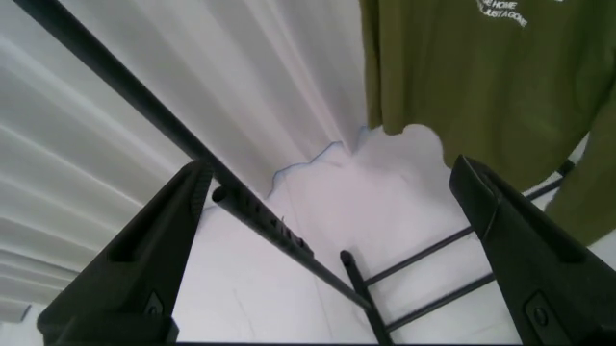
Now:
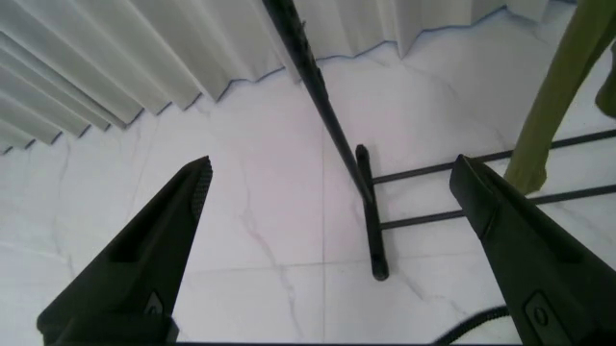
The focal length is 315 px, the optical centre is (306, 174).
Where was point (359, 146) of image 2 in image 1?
[342, 252]
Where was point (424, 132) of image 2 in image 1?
[394, 222]
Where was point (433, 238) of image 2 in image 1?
[437, 327]
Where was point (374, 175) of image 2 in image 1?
[365, 277]
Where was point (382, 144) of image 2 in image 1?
[363, 243]
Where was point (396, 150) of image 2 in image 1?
[375, 246]
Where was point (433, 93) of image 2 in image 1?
[389, 183]
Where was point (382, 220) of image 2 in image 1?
[386, 321]
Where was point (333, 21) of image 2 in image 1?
[284, 141]
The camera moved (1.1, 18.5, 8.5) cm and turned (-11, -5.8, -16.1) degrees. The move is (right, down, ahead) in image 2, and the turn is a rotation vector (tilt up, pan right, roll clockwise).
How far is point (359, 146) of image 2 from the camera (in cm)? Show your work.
In image 1: (342, 252)
Lens distortion: small
Corrected for the turn = (342, 252) rotated by (11, 5.8, 16.1) degrees = (358, 202)
Shift in y = 202 - 146 = 56 px
Pixels from centre = 202 - 174 = 28 px
Depth = (focal length * move down - pixels from centre * move ahead) / shift = (315 * 18.5 - 28 * 8.5) / 56 = (5827.5 - 238) / 56 = 5589.5 / 56 = 99.8 cm
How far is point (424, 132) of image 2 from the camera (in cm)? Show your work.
In image 1: (394, 222)
Lens distortion: small
Corrected for the turn = (394, 222) rotated by (11, 5.8, 16.1) degrees = (418, 190)
Shift in y = 190 - 132 = 58 px
Pixels from centre = 190 - 174 = 16 px
Depth = (focal length * move down - pixels from centre * move ahead) / shift = (315 * 18.5 - 16 * 8.5) / 58 = (5827.5 - 136) / 58 = 5691.5 / 58 = 98.1 cm
